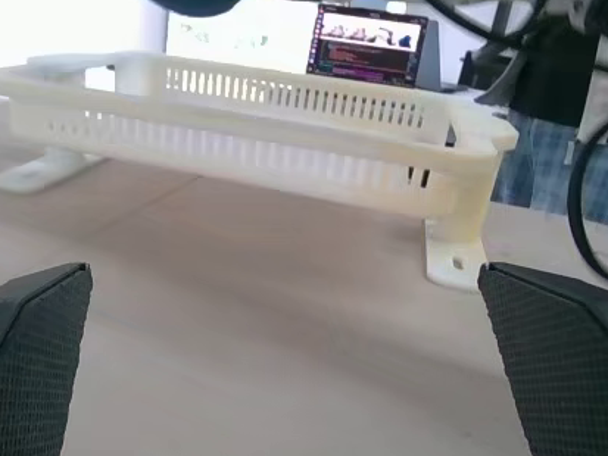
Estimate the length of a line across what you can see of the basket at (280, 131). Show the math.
True size ≈ 38.1 cm
Opposite edges: (72, 58), (488, 204)
Apparent size = √((488 - 72)² + (204 - 58)²) = 441 px
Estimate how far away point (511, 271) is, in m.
0.093
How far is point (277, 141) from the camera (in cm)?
35.2
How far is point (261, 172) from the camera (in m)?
0.370
